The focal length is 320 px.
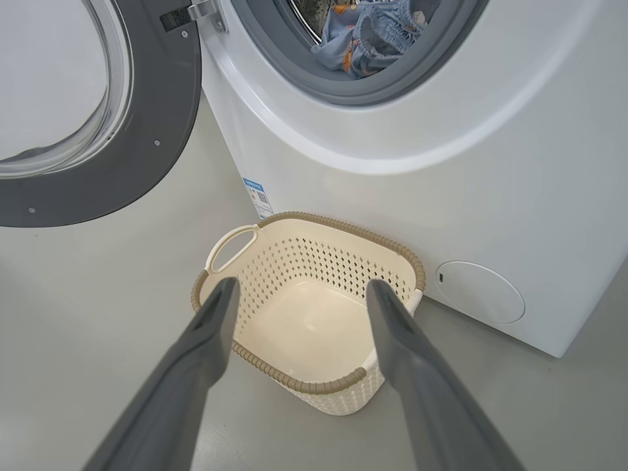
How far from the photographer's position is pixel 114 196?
44.1cm

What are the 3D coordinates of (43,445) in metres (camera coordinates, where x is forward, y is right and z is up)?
(0.407, -0.380, -0.297)

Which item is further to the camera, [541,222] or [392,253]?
[392,253]

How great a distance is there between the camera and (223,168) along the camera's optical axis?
910 millimetres

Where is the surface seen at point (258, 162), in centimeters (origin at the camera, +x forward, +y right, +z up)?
(51.7, -9.0, 11.9)

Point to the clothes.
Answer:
[362,39]

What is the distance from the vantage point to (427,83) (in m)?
0.27

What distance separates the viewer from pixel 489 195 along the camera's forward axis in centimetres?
28.1

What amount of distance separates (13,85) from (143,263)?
43.3 cm

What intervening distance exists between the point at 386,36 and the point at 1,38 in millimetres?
389

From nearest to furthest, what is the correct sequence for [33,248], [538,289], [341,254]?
[538,289] < [341,254] < [33,248]

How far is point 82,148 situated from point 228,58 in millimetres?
226

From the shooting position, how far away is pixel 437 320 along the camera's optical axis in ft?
1.43

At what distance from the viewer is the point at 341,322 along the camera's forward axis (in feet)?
1.56

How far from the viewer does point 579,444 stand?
1.013 ft

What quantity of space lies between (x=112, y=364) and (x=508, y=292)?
573 millimetres

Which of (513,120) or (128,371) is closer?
(513,120)

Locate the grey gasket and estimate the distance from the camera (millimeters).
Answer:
(293,76), 375 millimeters

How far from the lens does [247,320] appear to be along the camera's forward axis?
499 mm

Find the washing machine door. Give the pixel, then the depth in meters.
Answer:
[155, 137], 0.421 meters
